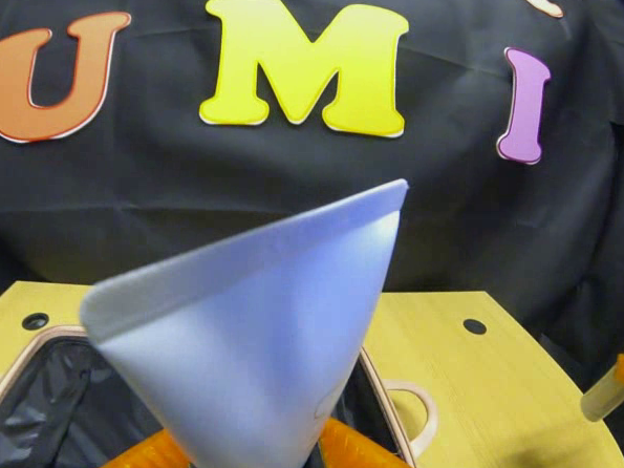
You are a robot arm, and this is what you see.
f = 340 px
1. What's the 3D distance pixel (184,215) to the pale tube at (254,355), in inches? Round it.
It's about 20 inches.
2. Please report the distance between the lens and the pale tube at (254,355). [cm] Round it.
6 centimetres.
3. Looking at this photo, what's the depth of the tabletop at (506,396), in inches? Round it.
The depth is 16 inches.
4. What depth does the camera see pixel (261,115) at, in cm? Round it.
Roughly 49 centimetres from the viewpoint.
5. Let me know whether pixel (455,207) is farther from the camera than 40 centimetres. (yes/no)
Yes
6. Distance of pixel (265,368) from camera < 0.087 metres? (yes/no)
Yes
